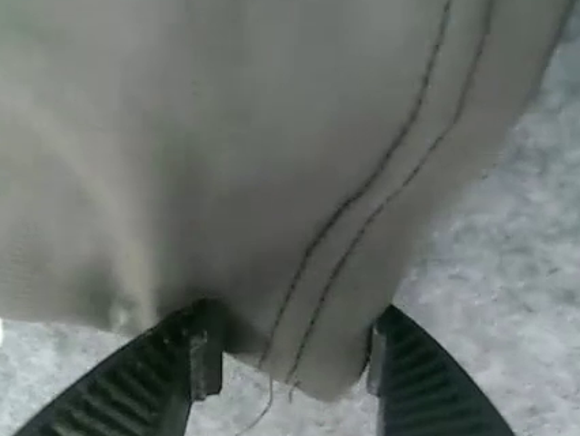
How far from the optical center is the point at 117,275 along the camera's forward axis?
0.398 feet

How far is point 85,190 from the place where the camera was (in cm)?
11.4

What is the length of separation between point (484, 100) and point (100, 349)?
3.45 inches

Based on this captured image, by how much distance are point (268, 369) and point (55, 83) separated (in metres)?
0.07

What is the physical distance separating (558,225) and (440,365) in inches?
1.40

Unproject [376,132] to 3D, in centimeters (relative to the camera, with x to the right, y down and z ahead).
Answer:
(1.5, -1.5, 10.8)

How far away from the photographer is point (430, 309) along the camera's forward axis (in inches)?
4.90

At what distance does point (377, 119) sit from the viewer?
107mm

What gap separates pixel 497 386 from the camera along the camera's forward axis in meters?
0.13

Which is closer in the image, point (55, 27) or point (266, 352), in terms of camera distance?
point (55, 27)

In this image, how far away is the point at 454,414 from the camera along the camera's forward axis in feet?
0.31

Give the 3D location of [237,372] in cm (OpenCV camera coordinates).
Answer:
(-1.1, 3.3, 13.0)

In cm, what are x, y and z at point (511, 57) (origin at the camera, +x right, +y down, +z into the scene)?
(3.6, -2.6, 10.3)

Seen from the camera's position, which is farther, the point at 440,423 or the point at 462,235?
the point at 462,235

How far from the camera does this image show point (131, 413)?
93 mm

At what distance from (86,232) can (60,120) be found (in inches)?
0.88

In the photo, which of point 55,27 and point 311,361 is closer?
point 55,27

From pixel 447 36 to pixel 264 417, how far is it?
0.09 metres

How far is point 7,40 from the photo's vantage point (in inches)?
4.05

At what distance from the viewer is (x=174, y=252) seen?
0.392 feet
